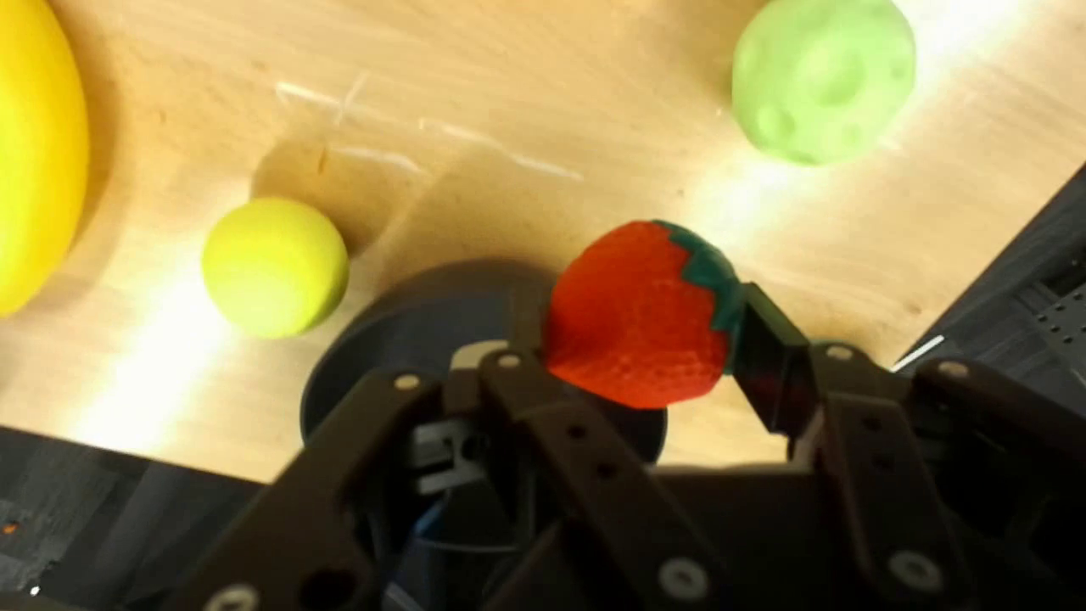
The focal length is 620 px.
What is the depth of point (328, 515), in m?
0.084
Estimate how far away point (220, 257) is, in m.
0.243
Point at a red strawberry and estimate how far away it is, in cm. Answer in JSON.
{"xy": [646, 298], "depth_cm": 14.3}
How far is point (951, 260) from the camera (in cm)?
31.1
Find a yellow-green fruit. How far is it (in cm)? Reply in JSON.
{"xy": [273, 251], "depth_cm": 24.5}
